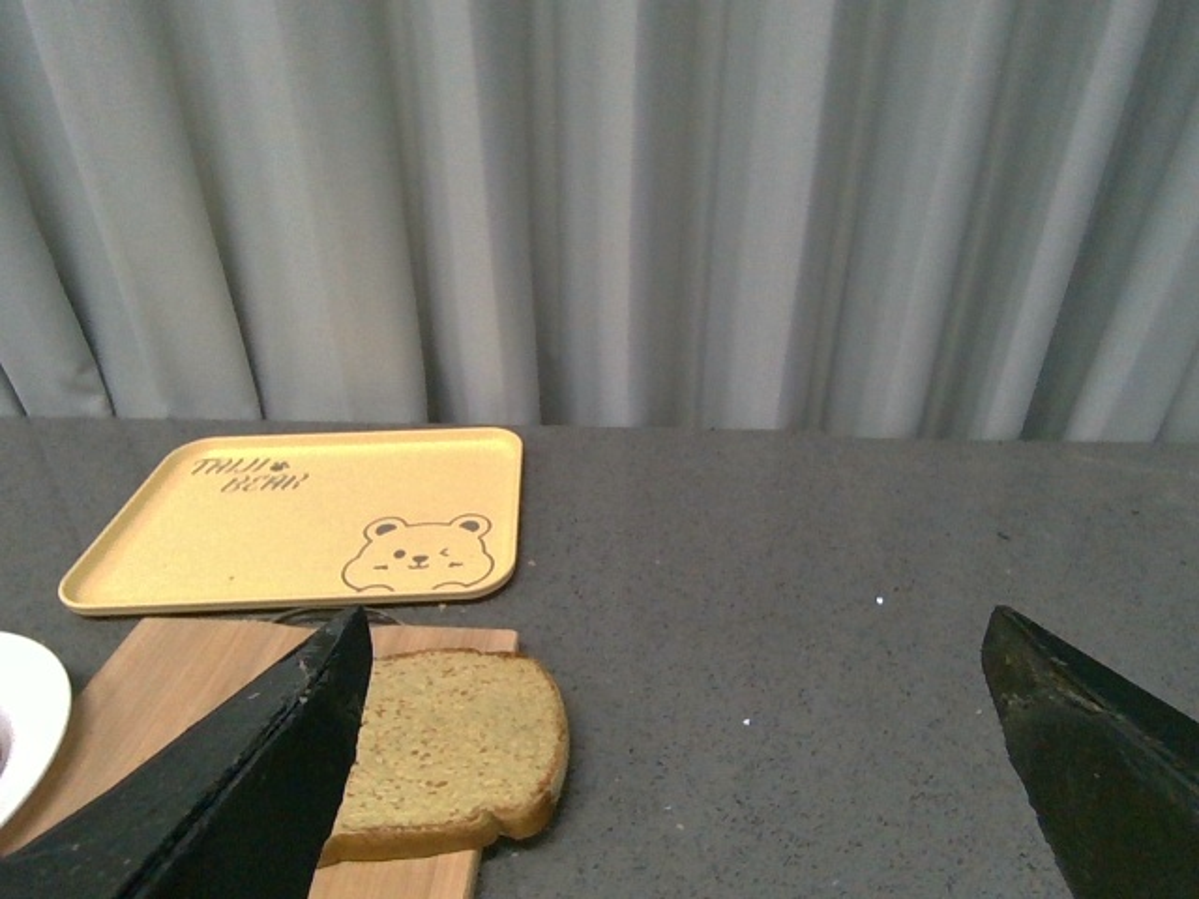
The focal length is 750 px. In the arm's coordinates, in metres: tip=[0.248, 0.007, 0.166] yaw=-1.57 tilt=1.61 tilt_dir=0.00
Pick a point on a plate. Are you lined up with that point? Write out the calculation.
Plate: at (34, 684)
Spot straight below the gripper: below the image
Gap right in the image ≈ -0.324 m
Gap up in the image ≈ 0.220 m
Image right, in the arm's axes = (cos(yaw), sin(yaw)) = (cos(-1.57), sin(-1.57)) = (0.001, -1.000)
Image up, in the arm's axes = (-sin(yaw), cos(yaw)) = (1.000, 0.001)
Move = gap right × image right + gap up × image up = -0.324 × (0.001, -1.000) + 0.220 × (1.000, 0.001) = (0.220, 0.324) m
New position = tip + move = (0.248, 0.007) + (0.220, 0.324) = (0.468, 0.331) m
Length of the move = √(0.220² + 0.324²) = 0.392 m
Lined up (within 0.02 m)? 0.392 ≥ 0.02, so no
